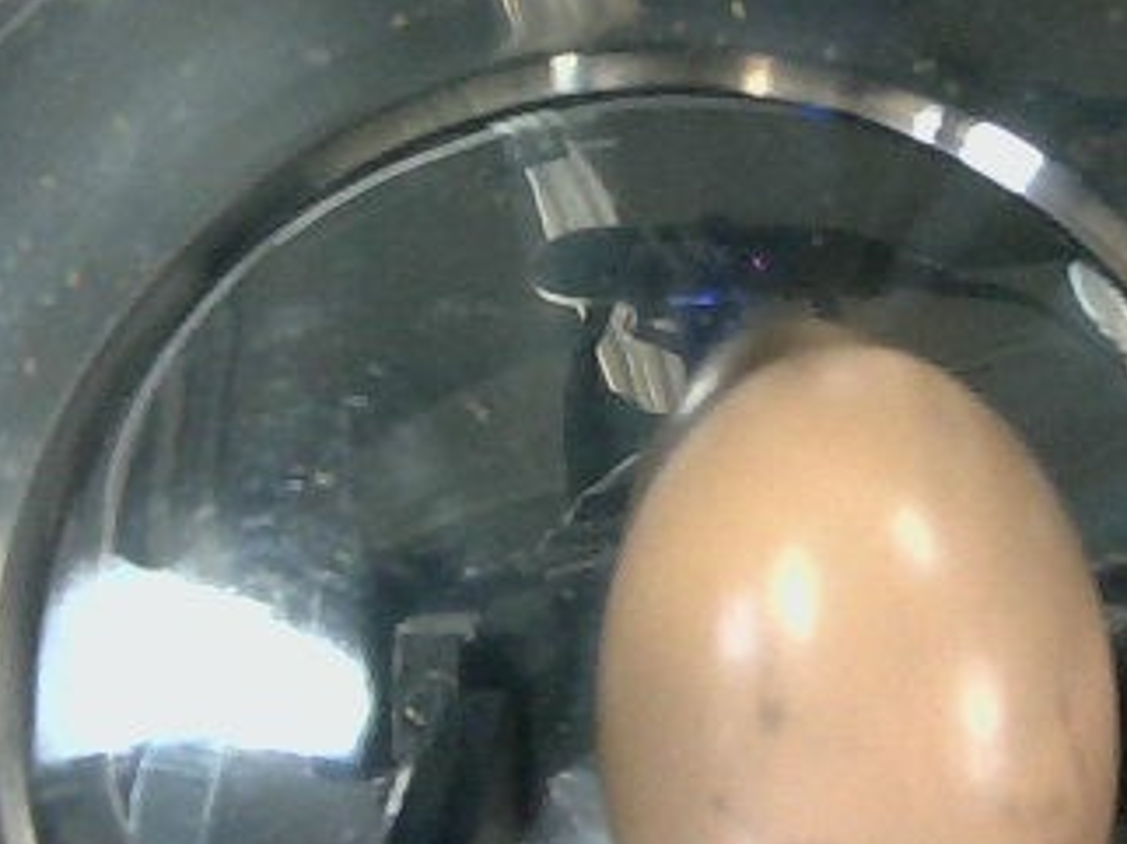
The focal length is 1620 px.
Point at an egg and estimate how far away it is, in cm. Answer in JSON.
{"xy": [862, 698], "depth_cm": 13.5}
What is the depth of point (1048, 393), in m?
0.171
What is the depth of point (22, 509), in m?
0.164
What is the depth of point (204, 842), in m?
0.165
